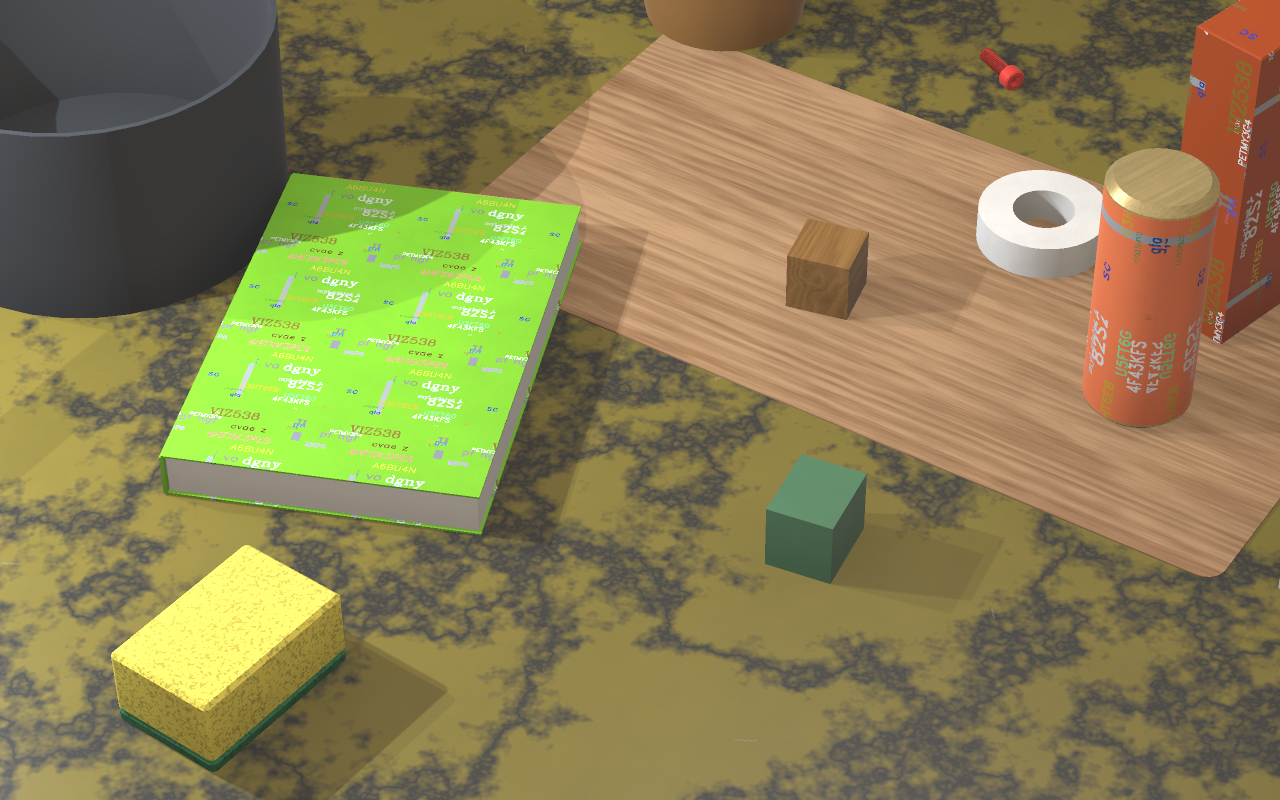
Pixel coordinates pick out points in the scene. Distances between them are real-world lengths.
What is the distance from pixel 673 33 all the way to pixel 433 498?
0.41 m

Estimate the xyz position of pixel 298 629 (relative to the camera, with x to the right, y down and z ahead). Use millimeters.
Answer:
(-148, 100, 1405)

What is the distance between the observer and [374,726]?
1.42 m

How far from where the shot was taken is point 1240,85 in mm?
1513

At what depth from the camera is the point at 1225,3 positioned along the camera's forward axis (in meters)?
1.84

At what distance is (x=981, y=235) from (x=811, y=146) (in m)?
0.12

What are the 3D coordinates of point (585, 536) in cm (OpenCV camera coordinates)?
(-2.5, 6.4, 150.6)

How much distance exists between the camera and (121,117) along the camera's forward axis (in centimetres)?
175.5

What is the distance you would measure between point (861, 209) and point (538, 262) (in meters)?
0.18

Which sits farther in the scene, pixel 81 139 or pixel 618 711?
pixel 81 139

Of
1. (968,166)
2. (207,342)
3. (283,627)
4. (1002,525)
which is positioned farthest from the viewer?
(968,166)

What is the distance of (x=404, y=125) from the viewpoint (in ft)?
5.76

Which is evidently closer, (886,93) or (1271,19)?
(1271,19)

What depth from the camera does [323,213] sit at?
65.15 inches

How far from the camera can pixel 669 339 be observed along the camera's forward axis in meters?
1.61

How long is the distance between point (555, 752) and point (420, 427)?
199 mm

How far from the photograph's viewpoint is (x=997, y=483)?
60.28 inches

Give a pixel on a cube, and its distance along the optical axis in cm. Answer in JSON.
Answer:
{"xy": [827, 269], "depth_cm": 160.8}
